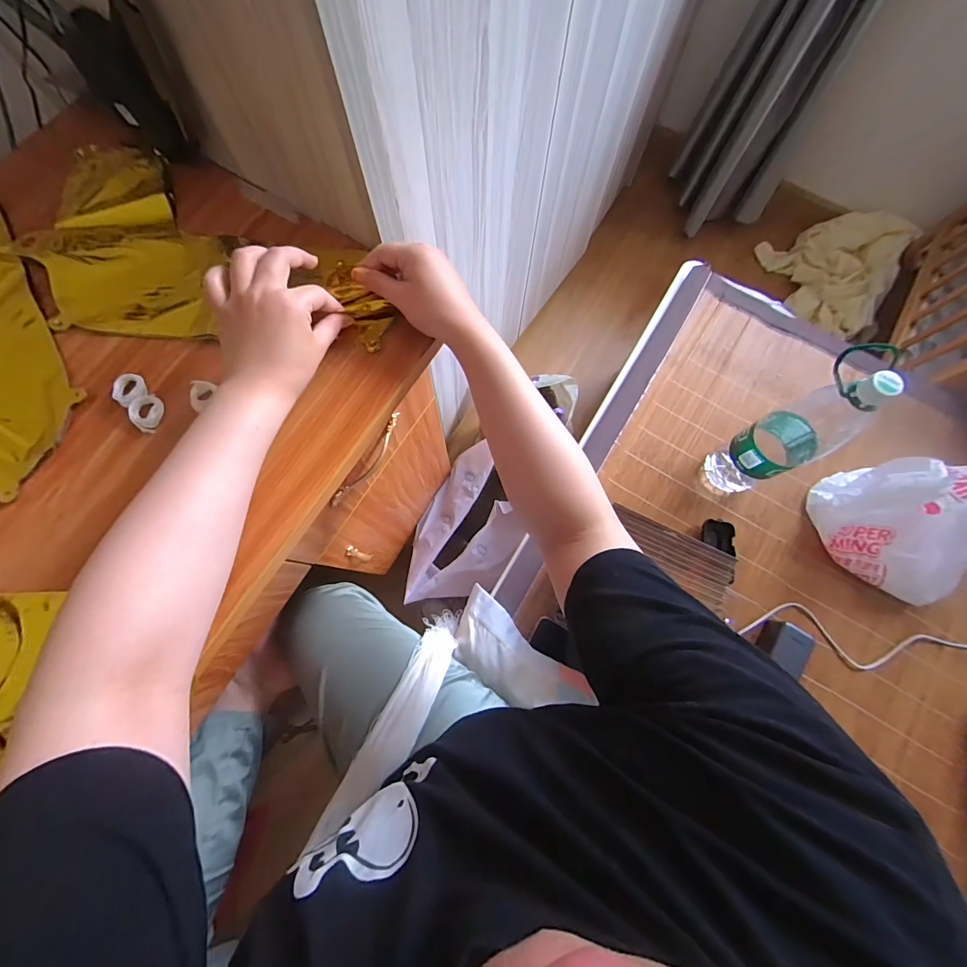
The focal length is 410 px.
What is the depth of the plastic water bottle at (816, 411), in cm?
60.7
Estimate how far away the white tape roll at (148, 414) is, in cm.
39.9
